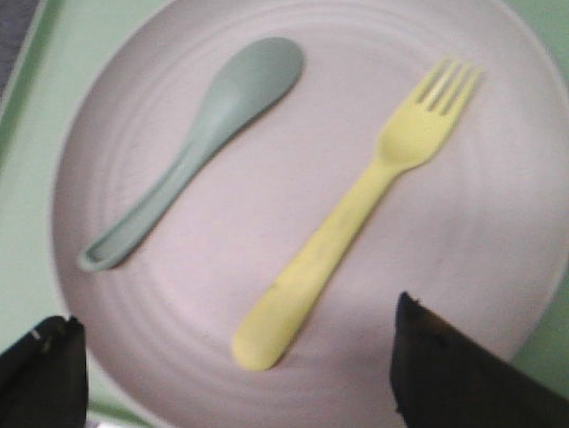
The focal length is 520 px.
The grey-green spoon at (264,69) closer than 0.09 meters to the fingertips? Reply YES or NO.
NO.
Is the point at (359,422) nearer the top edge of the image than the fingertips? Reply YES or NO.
NO.
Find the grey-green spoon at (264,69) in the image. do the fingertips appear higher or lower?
Lower.
